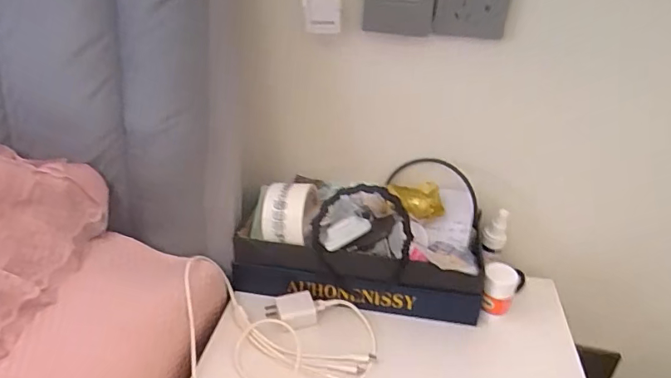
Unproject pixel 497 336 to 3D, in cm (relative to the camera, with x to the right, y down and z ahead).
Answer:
(22.3, 20.4, 64.7)

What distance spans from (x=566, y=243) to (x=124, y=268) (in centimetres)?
67.6

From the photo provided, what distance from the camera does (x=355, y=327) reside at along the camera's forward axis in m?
0.63

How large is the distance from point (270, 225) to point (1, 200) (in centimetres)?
31.6

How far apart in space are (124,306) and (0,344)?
121mm

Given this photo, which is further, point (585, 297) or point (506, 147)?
point (585, 297)

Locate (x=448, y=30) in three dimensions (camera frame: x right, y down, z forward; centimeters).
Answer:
(15.0, -21.1, 61.9)

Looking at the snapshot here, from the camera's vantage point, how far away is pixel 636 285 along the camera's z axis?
0.78m

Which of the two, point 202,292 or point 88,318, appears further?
point 202,292

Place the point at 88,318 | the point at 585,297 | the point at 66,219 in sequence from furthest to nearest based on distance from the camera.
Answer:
the point at 585,297
the point at 66,219
the point at 88,318

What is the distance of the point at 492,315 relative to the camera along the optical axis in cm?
65.8

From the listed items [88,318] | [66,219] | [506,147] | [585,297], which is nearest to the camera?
[88,318]

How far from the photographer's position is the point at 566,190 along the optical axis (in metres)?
0.71

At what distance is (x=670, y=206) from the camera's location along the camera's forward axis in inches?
27.73

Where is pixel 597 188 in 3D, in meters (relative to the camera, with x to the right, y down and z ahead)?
(0.398, -0.001, 0.707)

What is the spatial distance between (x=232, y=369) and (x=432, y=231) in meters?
0.33

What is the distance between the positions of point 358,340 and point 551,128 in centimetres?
40.5

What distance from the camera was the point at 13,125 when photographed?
68.0 cm

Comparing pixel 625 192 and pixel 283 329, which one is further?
pixel 625 192

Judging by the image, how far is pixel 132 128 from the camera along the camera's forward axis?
2.045ft

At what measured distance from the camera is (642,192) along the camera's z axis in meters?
0.70

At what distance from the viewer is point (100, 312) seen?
1.809 feet

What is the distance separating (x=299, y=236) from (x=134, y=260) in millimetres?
224
